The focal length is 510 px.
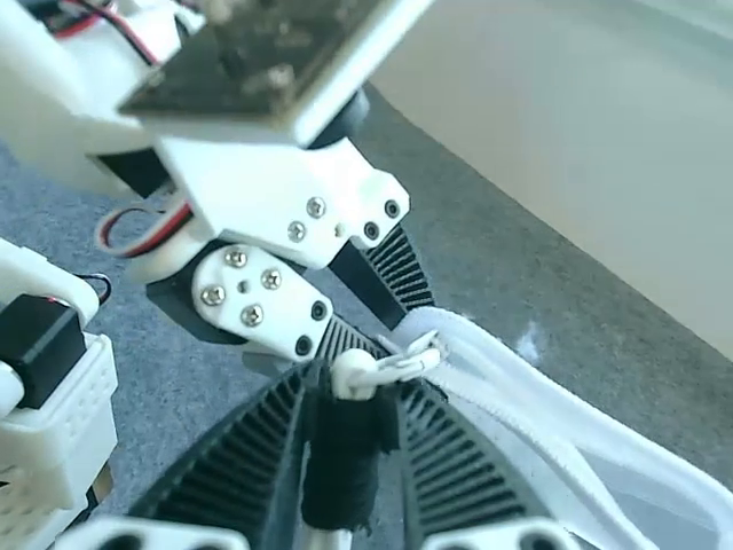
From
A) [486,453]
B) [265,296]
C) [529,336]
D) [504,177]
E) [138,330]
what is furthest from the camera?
[504,177]

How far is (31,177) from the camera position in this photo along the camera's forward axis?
0.44m

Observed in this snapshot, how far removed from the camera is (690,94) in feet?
1.54

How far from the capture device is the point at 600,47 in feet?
1.72

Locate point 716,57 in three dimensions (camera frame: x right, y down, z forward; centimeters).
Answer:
(29.2, -18.8, 44.5)

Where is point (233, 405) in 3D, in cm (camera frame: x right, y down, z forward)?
(-9.3, 8.2, 32.9)

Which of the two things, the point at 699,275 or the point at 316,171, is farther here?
the point at 699,275

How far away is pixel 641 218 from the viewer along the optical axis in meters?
0.53

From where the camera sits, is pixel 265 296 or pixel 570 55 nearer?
pixel 265 296

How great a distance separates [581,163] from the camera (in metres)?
0.57

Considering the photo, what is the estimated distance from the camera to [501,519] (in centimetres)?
7.8

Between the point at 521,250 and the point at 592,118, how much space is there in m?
0.16

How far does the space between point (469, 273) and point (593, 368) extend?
138 millimetres

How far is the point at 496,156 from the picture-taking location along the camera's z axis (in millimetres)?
662

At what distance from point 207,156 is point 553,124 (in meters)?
0.54

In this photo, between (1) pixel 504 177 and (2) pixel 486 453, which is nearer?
(2) pixel 486 453

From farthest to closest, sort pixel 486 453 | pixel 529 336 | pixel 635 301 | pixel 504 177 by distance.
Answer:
1. pixel 504 177
2. pixel 635 301
3. pixel 529 336
4. pixel 486 453

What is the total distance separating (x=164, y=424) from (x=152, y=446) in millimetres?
14

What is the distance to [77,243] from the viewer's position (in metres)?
0.40

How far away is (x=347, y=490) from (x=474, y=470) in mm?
39

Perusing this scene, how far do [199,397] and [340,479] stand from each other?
238 mm

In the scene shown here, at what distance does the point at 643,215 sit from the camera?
1.747ft

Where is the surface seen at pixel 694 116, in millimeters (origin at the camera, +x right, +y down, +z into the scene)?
(288, -145, 472)
